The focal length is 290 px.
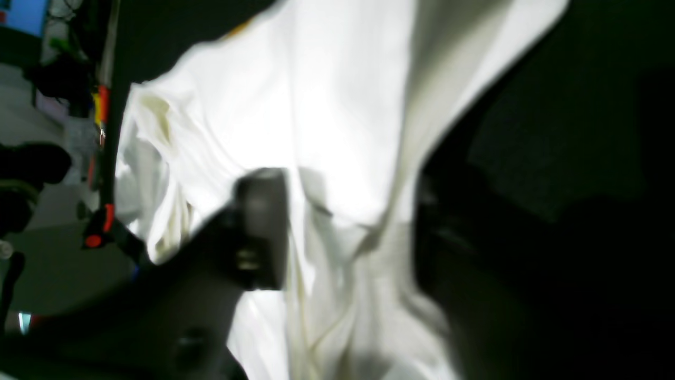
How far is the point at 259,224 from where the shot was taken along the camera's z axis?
82 mm
